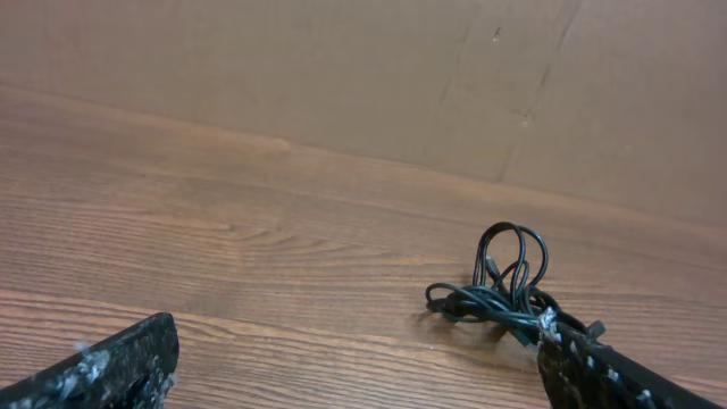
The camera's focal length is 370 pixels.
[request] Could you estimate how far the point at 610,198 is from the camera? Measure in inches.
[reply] 27.0 in
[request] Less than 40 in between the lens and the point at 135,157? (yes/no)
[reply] yes
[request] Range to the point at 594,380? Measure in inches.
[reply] 3.0 in
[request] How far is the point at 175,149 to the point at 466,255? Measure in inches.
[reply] 16.1 in
